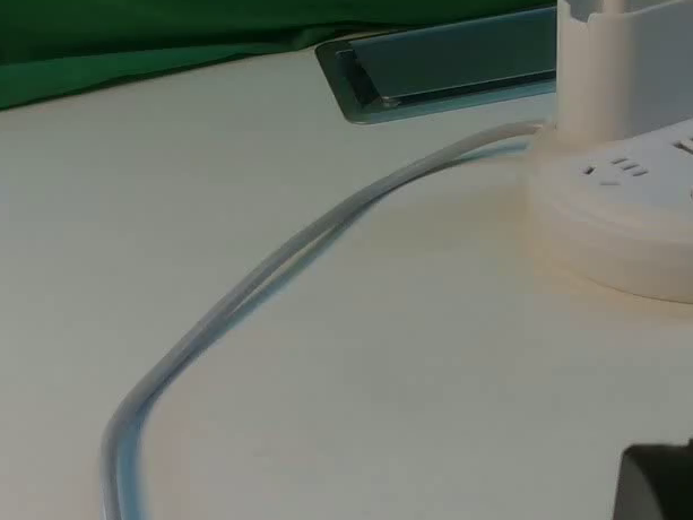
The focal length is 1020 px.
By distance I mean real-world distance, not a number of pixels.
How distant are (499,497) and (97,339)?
175 mm

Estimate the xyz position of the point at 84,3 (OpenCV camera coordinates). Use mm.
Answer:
(-156, -153, 603)

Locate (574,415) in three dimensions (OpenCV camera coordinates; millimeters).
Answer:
(76, 52, 344)

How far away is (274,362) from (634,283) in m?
0.14

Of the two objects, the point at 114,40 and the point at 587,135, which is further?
the point at 114,40

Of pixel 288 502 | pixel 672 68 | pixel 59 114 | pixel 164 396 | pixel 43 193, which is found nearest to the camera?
pixel 288 502

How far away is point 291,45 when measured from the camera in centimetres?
63.6

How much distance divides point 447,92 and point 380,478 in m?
0.28

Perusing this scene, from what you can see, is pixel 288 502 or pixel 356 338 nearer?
pixel 288 502

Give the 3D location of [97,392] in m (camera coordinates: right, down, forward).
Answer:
(-0.093, 0.050, 0.377)

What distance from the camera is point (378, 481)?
32.7 centimetres

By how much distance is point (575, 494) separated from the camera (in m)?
0.32

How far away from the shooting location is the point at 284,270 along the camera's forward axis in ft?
1.42

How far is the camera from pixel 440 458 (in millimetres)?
332

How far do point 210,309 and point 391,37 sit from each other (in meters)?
0.28

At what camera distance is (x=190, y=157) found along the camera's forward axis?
529 mm

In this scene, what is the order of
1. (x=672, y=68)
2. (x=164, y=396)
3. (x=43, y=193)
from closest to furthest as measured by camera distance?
(x=164, y=396)
(x=672, y=68)
(x=43, y=193)

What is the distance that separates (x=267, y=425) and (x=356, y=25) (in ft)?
1.16

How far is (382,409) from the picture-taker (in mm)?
354

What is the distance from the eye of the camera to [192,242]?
45.9cm

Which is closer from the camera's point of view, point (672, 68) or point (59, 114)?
point (672, 68)

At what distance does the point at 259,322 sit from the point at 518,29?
0.992ft

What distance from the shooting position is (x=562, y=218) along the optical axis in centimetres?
40.4
